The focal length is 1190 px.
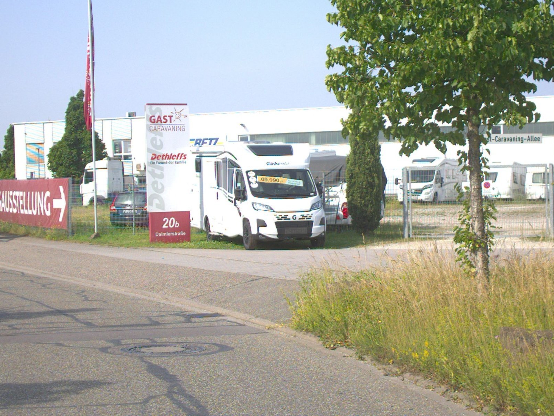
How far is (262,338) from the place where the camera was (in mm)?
13014

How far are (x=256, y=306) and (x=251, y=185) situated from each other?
568 inches

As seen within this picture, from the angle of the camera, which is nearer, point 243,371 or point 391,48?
point 243,371

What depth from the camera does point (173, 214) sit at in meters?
33.7

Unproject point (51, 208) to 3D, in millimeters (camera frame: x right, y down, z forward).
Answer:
(-8091, 13, 42582)

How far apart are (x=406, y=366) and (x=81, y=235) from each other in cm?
2997

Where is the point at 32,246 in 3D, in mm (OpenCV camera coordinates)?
(-7452, 1159, 36148)

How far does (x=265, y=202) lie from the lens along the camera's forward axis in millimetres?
29997

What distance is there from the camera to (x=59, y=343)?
12.7 metres

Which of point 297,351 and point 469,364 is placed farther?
point 297,351

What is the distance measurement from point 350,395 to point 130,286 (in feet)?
39.5

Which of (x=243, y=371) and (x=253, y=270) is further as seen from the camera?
(x=253, y=270)

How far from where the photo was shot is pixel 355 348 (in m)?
11.5

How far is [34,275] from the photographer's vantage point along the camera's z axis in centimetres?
2451

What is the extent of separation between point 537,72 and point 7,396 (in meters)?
5.54

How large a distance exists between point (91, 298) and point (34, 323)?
3.95m

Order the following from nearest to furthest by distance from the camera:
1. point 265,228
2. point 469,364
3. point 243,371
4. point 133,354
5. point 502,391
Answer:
point 502,391, point 469,364, point 243,371, point 133,354, point 265,228

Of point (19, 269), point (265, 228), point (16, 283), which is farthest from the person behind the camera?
point (265, 228)

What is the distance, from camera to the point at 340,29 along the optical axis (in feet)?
38.6

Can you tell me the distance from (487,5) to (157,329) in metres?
5.62

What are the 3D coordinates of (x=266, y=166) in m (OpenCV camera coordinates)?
(-0.28, -1.06, 30.84)

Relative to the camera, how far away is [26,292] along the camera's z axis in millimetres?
20231

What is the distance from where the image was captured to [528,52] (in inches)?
414
